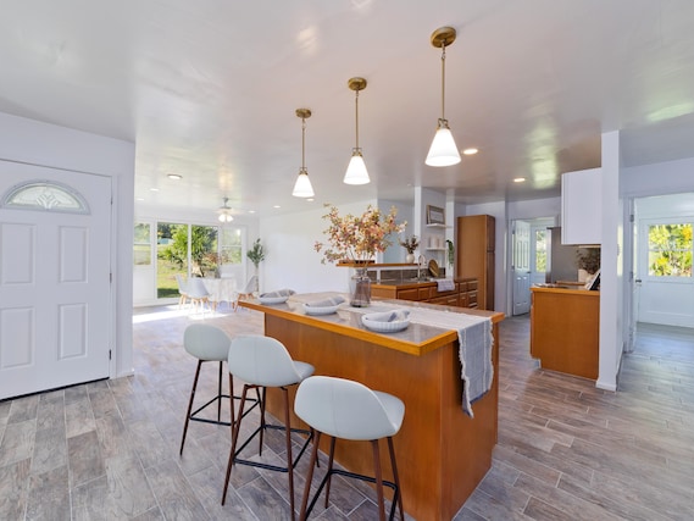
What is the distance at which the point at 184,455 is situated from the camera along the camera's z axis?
2088mm

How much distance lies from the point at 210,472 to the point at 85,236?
2.65 metres

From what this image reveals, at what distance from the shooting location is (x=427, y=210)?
5.85 metres

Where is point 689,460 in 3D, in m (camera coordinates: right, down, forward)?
(2.18, 1.27, 2.04)

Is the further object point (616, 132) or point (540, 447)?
point (616, 132)

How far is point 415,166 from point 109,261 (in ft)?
12.3

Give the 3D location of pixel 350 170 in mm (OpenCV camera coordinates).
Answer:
(26, -628, 2246)

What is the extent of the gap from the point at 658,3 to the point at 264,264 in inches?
378

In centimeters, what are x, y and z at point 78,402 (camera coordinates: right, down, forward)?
(-235, 124, 284)

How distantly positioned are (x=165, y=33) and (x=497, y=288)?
6884 millimetres

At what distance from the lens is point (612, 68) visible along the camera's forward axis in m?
2.05

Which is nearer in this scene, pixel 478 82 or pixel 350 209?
pixel 478 82

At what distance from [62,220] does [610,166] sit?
531cm

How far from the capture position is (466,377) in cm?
151

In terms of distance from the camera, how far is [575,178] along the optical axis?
345 cm

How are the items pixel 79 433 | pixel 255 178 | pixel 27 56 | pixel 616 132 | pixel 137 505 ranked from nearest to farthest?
pixel 137 505
pixel 27 56
pixel 79 433
pixel 616 132
pixel 255 178

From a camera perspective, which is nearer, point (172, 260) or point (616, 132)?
point (616, 132)

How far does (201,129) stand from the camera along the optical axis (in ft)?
10.2

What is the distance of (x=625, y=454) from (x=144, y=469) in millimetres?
3053

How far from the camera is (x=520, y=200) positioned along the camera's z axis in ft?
22.1

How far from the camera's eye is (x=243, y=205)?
310 inches

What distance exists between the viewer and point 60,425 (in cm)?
246

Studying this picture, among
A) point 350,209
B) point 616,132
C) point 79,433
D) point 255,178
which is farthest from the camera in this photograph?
point 350,209
